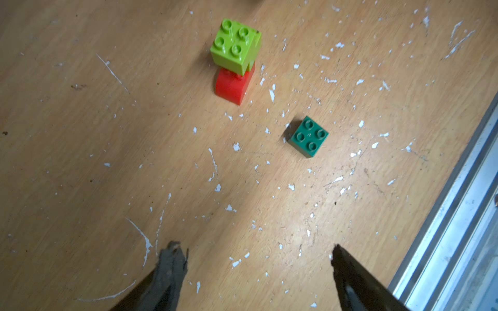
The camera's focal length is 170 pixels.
The distance from the camera to the loose dark green brick comes out to 19.2 centimeters.
The metal rail sits 21.0 centimeters from the camera.
A grasp on the loose dark green brick requires a jaw opening of about 3.1 centimeters.
